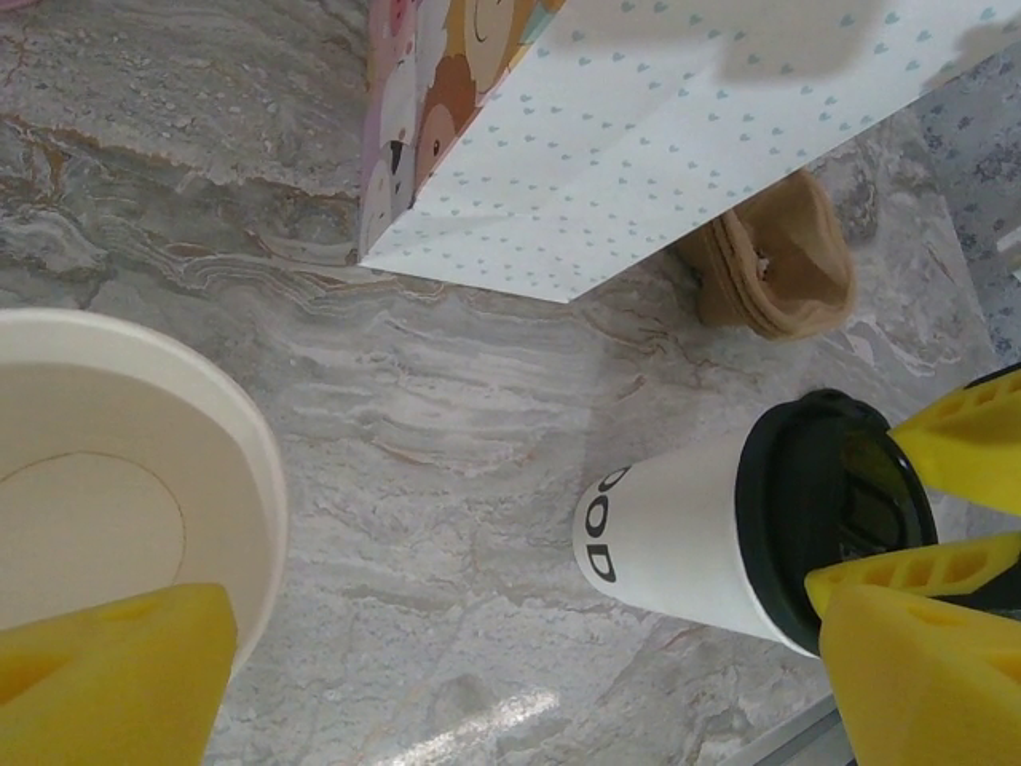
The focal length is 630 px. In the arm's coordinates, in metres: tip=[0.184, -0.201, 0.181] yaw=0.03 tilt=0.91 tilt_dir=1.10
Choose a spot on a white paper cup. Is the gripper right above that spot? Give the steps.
White paper cup: at (144, 471)
Going straight down, the gripper lands at: (286, 601)
Gap right in the image ≈ -0.054 m
Gap up in the image ≈ 0.042 m
Image right, in the arm's axes = (cos(yaw), sin(yaw)) = (cos(0.03), sin(0.03)) = (1.000, 0.030)
Image up, in the arm's axes = (-sin(yaw), cos(yaw)) = (-0.030, 1.000)
Move = gap right × image right + gap up × image up = -0.054 × (1.000, 0.030) + 0.042 × (-0.030, 1.000) = (-0.055, 0.040) m
Target = tip + move = (0.184, -0.201) + (-0.055, 0.040) = (0.129, -0.161) m
Distance to move = √((-0.055)² + 0.040²) = 0.068 m
Lined up (within 0.02 m)? 0.068 ≥ 0.02, so no
